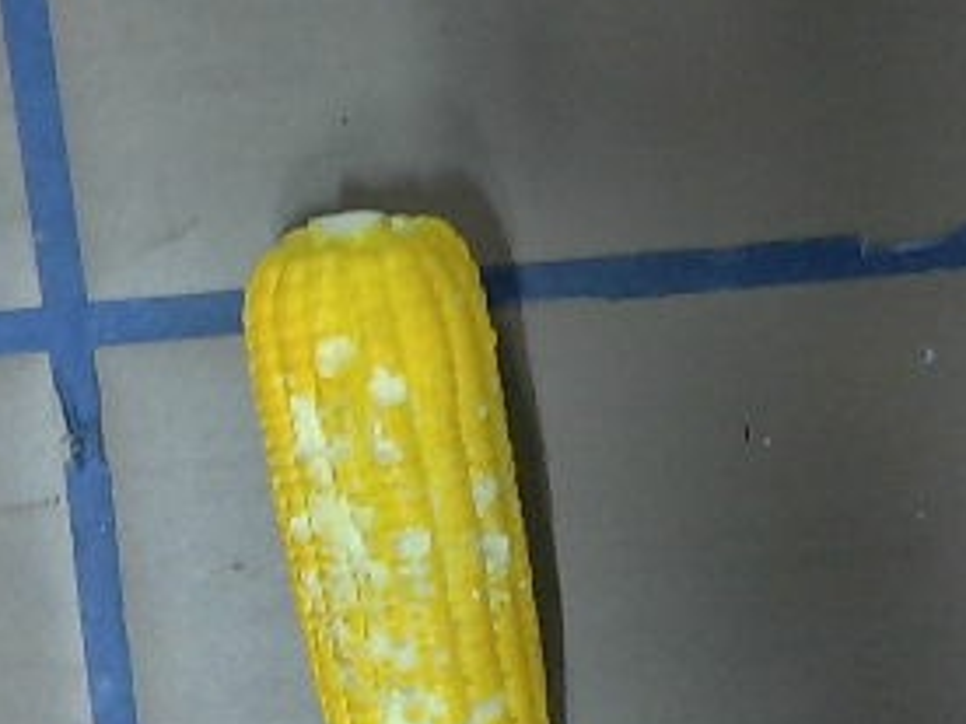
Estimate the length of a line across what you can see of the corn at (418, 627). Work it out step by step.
True span ≈ 4.7 cm
Opposite edges: (307, 646), (534, 608)
Span in pixels = sqrt((534 - 307)^2 + (646 - 608)^2) = 230 px
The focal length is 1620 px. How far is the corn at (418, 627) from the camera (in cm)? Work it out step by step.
Depth = focal length * true span / span in pixels = 1620 * 4.7 / 230 = 33.1 cm
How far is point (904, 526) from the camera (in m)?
0.370
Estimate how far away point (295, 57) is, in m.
0.354
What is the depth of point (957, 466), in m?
0.369
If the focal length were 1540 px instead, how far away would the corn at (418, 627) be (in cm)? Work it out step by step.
Depth = focal length * true span / span in pixels = 1540 * 4.7 / 230 = 31.5 cm
